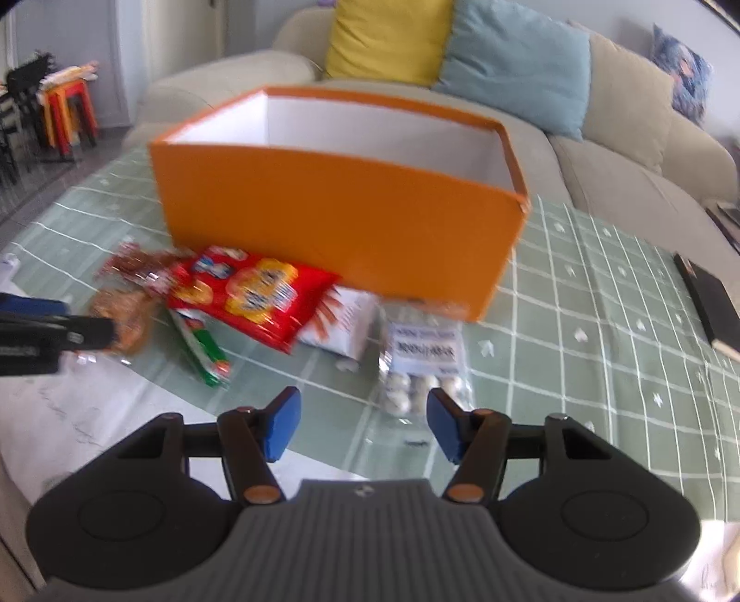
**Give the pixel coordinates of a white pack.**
x=342, y=324

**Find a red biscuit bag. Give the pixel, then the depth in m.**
x=254, y=291, 0.228 m

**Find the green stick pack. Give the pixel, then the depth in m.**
x=203, y=351, 0.212 m

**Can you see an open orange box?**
yes

